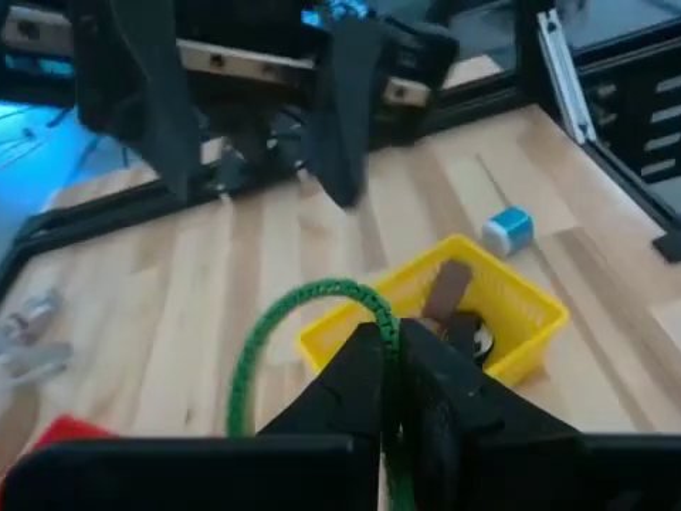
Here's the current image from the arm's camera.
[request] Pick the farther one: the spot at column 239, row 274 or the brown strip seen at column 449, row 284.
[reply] the spot at column 239, row 274
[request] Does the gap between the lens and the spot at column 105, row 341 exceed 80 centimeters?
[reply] no
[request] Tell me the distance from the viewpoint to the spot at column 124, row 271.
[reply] 56.6 centimeters
